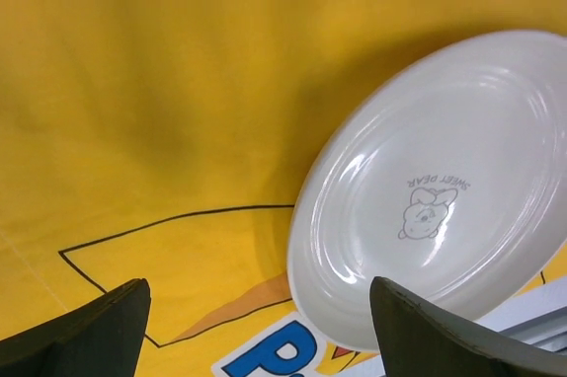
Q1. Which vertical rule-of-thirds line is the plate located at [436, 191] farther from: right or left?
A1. left

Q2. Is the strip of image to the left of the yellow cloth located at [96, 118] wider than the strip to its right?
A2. no

